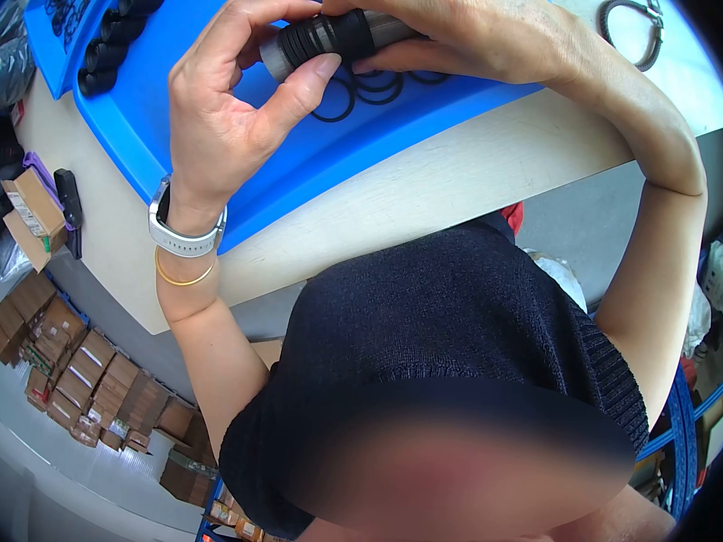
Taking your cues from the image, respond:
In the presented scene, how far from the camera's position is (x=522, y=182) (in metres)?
0.20

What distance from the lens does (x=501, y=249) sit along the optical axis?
8.29 inches

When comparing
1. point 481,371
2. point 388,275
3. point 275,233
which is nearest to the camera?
point 481,371

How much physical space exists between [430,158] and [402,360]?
15.0 centimetres

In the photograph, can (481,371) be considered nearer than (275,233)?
Yes

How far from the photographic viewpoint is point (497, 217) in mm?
365

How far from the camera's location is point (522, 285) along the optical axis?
0.18 metres

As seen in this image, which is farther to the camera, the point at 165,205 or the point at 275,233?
the point at 275,233

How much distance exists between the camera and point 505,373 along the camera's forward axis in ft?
0.47

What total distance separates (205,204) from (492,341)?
8.00 inches

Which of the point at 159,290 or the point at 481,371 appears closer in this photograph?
the point at 481,371

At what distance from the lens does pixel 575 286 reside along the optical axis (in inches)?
36.25

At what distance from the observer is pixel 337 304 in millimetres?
221

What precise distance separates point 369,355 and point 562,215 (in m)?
1.14

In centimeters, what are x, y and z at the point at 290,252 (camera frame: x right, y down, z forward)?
(-7.4, -1.9, 28.3)

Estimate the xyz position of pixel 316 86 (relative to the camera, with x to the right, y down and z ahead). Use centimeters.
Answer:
(-2.0, -8.7, 10.9)

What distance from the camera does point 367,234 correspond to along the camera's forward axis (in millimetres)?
257

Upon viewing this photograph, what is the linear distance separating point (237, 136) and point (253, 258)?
199mm

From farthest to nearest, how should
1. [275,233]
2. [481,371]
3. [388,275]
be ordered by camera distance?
1. [275,233]
2. [388,275]
3. [481,371]

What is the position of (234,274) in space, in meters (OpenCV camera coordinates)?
(-0.157, 0.005, 0.318)

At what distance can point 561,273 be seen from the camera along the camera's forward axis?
37.08 inches

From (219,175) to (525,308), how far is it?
20.0 centimetres

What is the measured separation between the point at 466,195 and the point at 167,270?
0.903ft
